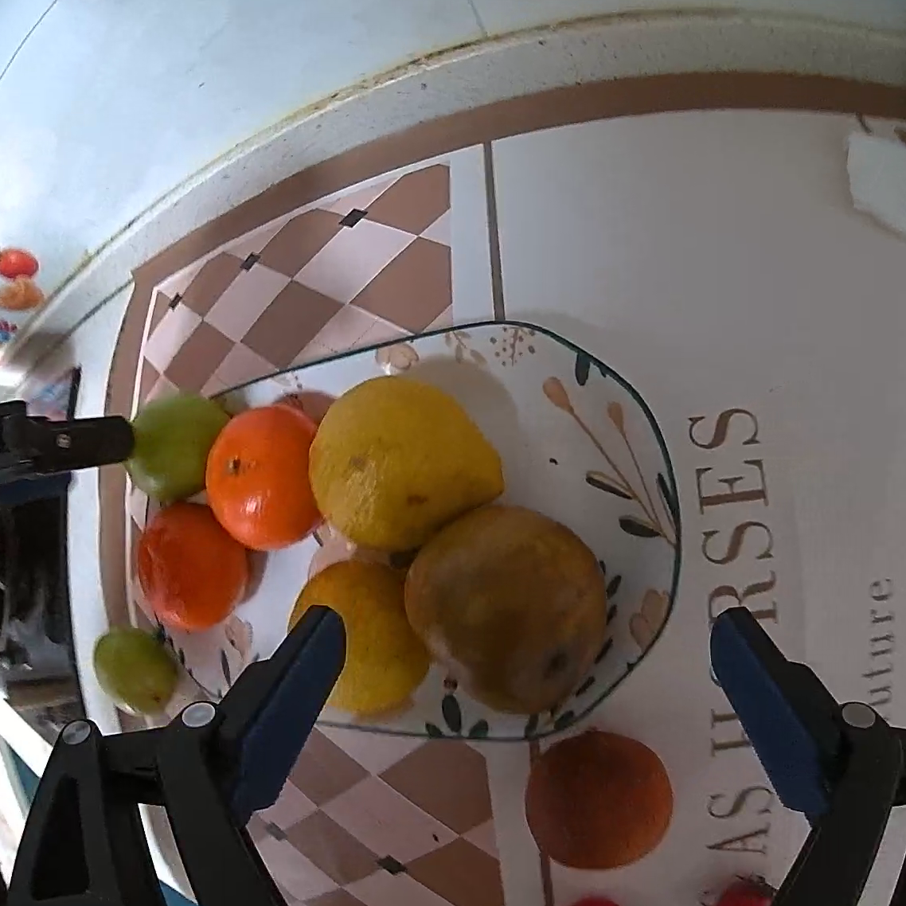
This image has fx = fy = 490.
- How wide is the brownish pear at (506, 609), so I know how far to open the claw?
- The real-world width of the brownish pear at (506, 609) is close to 5.2 centimetres.
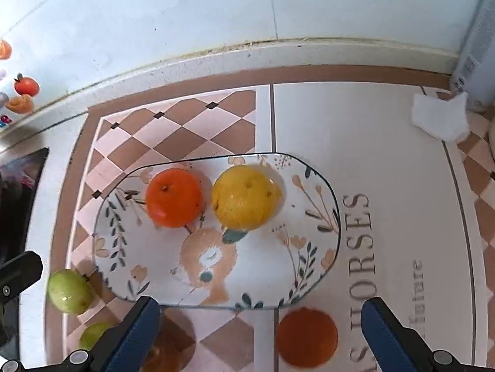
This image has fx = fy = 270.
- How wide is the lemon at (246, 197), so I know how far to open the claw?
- The real-world width of the lemon at (246, 197) is close to 5.8 centimetres.
